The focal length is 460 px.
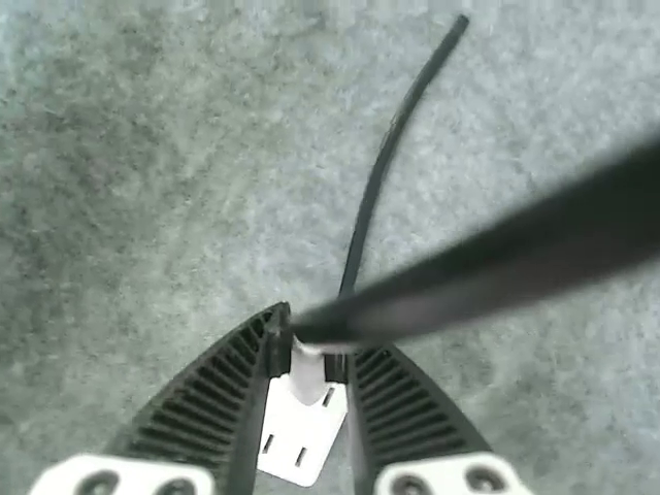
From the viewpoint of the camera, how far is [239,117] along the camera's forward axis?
0.584 ft

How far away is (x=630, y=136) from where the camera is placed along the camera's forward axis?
0.660 feet

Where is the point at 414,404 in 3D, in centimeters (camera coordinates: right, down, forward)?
(1.5, 3.1, 9.3)

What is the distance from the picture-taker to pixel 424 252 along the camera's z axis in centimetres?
18.6

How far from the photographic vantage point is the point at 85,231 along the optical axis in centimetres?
16.9

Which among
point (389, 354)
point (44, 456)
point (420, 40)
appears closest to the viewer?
point (389, 354)

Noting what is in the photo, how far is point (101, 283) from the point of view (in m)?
0.17

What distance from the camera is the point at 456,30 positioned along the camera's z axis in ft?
0.63

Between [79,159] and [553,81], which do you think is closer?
[79,159]

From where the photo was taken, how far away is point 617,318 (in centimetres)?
19.7

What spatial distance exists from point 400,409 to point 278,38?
0.15m

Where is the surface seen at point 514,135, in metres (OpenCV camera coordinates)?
(0.072, -0.047, 0.194)

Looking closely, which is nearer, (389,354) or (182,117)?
(389,354)

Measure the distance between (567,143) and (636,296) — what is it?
0.07m

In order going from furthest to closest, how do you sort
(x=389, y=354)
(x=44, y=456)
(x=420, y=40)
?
(x=420, y=40) > (x=44, y=456) > (x=389, y=354)

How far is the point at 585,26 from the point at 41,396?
260 mm

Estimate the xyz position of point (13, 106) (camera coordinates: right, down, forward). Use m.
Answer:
(-0.118, -0.051, 0.167)

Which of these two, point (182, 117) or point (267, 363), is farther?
point (182, 117)

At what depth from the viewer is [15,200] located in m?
0.17

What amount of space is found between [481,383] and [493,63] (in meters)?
0.13

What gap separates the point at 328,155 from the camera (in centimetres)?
18.2

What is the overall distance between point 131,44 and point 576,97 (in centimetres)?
18.0

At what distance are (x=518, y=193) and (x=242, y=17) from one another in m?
0.13
